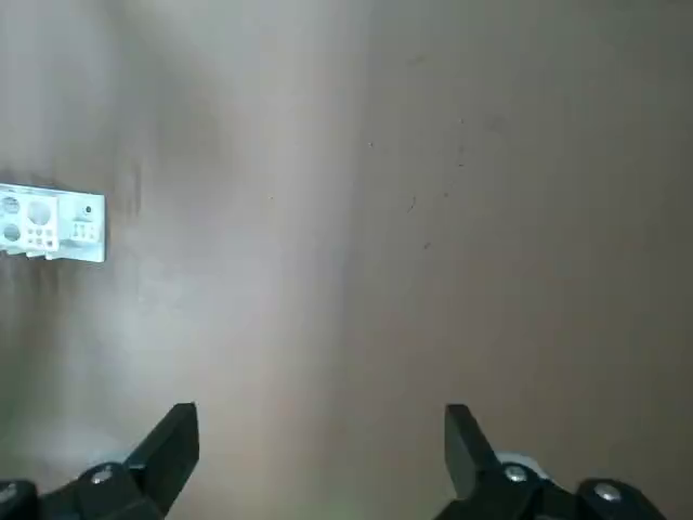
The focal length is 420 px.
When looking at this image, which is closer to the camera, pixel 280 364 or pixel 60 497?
pixel 60 497

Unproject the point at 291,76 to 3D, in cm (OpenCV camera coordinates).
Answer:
(-7.4, -24.6, 55.3)

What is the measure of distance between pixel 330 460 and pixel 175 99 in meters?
0.578

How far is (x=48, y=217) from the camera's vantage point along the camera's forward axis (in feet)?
1.701

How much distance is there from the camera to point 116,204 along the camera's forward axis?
605mm

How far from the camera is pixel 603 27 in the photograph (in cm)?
51.1

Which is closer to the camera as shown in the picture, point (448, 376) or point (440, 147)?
point (440, 147)

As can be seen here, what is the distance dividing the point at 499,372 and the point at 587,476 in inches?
8.31

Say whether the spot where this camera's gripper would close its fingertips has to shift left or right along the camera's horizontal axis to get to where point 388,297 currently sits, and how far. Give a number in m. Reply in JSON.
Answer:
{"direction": "right", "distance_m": 0.066}

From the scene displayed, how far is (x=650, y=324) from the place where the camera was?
1.872ft

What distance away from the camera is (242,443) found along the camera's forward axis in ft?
2.159

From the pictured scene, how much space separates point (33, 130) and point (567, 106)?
73.4cm

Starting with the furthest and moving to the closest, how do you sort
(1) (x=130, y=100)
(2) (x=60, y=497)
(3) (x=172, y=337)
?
(3) (x=172, y=337), (1) (x=130, y=100), (2) (x=60, y=497)

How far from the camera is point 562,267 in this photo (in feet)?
1.860

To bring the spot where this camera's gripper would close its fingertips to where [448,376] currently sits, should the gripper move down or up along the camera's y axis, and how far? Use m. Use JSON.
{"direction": "down", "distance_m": 0.112}

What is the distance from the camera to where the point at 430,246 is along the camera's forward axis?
1.895 ft

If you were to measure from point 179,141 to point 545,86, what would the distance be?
1.612 feet

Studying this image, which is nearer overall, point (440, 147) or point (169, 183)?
point (440, 147)

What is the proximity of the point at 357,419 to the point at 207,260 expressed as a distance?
1.072 feet

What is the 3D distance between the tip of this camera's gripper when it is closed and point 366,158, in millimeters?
453

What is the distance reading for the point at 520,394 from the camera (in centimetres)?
60.4

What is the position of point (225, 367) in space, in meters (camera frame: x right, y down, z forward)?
(-0.186, 0.161, 0.636)

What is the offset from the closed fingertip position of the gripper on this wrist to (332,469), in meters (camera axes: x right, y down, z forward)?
(-0.015, 0.270, 0.497)

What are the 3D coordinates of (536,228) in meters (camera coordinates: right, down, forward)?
(0.253, -0.045, 0.561)

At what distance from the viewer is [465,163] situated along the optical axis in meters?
0.554

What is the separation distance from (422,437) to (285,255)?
0.341 metres

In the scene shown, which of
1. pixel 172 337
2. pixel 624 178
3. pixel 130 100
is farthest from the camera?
pixel 172 337
